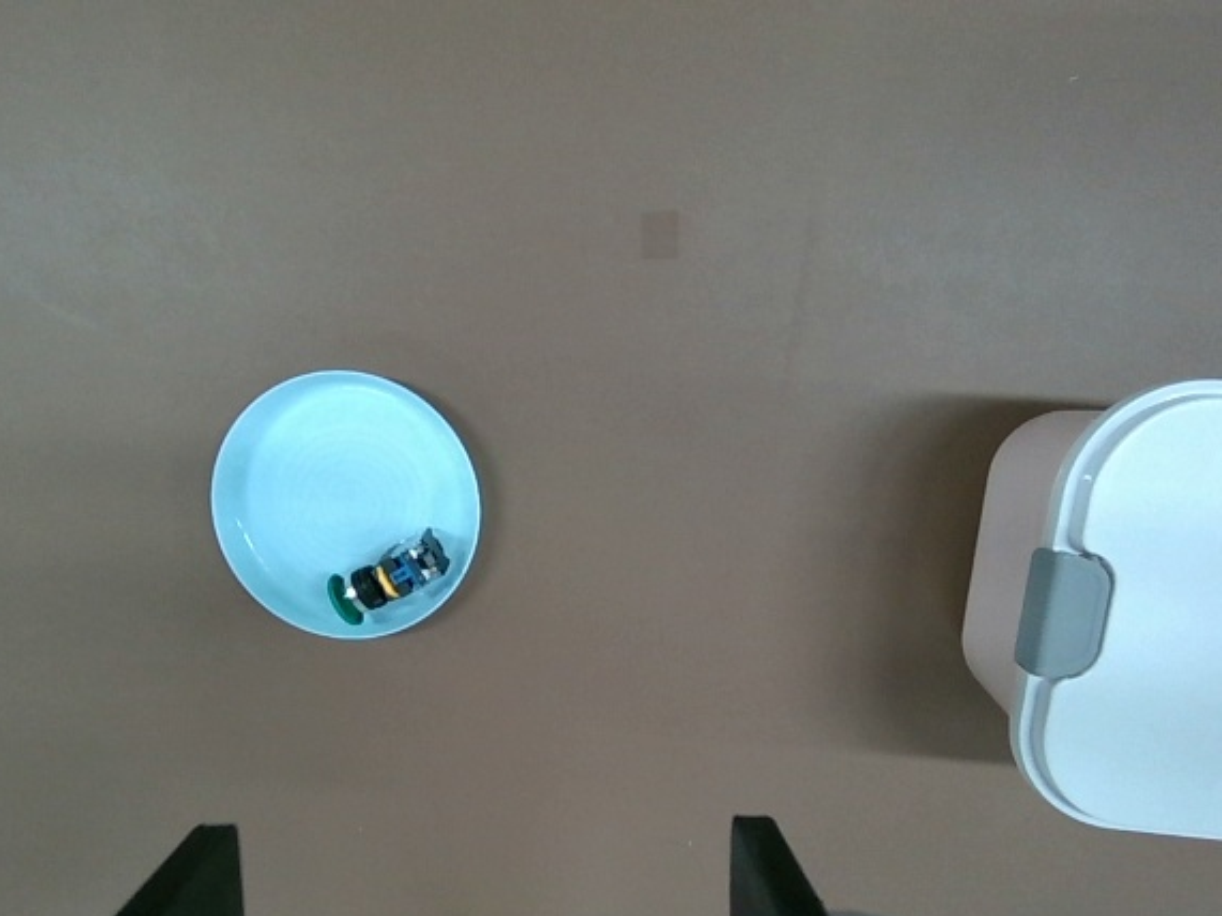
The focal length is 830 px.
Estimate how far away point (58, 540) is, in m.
0.593
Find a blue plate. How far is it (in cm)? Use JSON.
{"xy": [339, 465], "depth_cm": 56.9}
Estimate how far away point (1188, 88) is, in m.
0.498
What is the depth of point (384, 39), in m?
0.516
